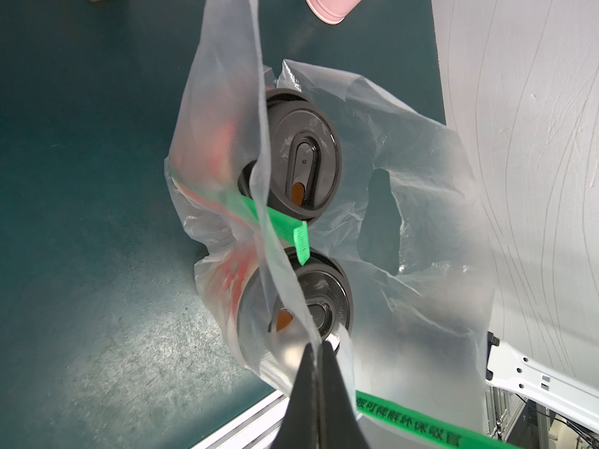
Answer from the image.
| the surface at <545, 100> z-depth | 45 centimetres |
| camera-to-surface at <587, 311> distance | 47 centimetres |
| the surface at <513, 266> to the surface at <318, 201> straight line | 65 centimetres |
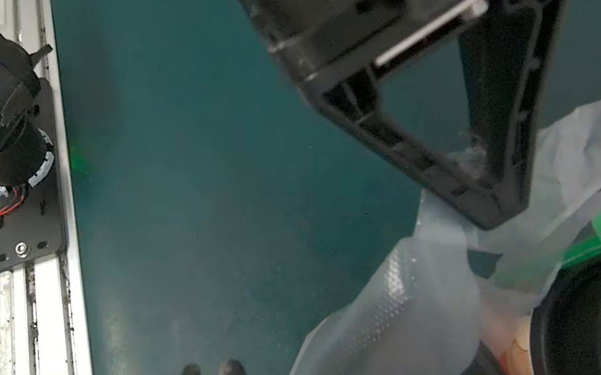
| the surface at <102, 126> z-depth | 44 centimetres |
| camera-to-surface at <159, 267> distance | 39 centimetres |
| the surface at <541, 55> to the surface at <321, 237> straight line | 31 centimetres |
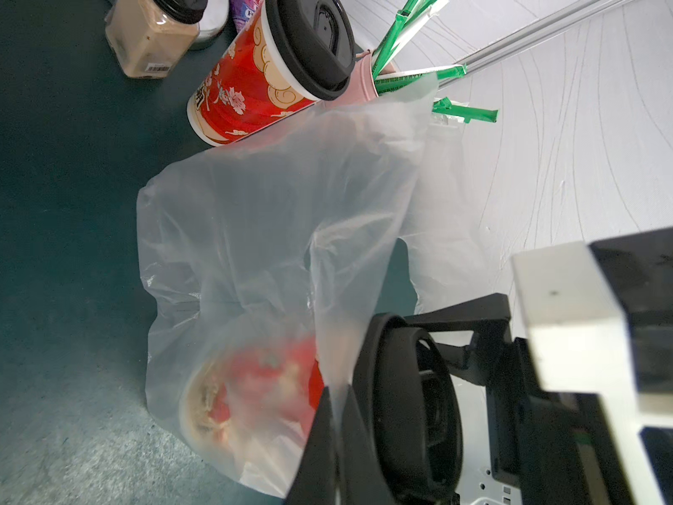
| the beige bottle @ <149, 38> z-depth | 22 centimetres |
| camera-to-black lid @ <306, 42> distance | 19 centimetres |
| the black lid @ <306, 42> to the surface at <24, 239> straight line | 24 centimetres |
